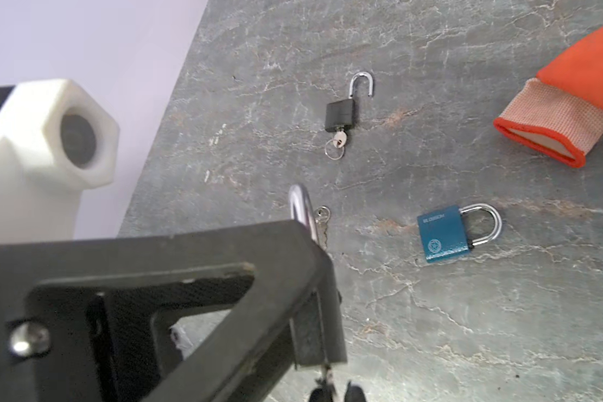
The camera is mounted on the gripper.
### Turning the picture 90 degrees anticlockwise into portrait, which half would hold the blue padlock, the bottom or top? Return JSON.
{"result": "top"}

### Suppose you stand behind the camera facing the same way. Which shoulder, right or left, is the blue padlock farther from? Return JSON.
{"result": "left"}

